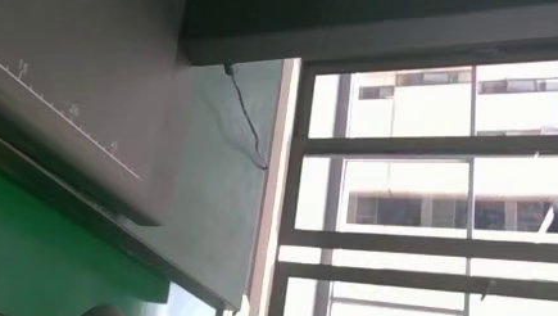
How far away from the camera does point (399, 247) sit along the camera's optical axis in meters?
2.779

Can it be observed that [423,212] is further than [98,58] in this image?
Yes

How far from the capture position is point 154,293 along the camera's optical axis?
536 millimetres

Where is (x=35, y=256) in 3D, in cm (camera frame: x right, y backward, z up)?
(-18.1, -38.4, -7.2)

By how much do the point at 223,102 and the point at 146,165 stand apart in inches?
7.13

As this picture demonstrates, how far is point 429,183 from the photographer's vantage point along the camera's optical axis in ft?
9.552

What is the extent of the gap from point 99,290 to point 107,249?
0.036 meters

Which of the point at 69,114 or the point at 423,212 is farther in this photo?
the point at 423,212

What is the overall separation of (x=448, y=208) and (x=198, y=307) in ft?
7.905

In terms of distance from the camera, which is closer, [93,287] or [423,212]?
[93,287]

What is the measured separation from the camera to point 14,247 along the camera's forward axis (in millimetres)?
366

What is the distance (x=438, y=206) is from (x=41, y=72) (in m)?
2.739

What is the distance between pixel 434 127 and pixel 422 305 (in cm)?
91.3

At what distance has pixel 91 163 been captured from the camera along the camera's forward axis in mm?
331

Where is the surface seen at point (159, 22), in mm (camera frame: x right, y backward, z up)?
(-89, -409, 100)

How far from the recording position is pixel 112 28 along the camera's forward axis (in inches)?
13.90

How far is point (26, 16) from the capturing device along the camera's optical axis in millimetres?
280

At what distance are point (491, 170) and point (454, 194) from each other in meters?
0.215

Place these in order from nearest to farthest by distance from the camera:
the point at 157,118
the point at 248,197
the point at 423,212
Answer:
the point at 157,118, the point at 248,197, the point at 423,212

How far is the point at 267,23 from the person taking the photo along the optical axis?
42.0 cm

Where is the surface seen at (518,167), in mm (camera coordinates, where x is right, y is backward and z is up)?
(1141, -2897, -57)

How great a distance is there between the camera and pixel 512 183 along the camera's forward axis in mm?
2870

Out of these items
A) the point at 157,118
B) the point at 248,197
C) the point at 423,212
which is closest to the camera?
the point at 157,118
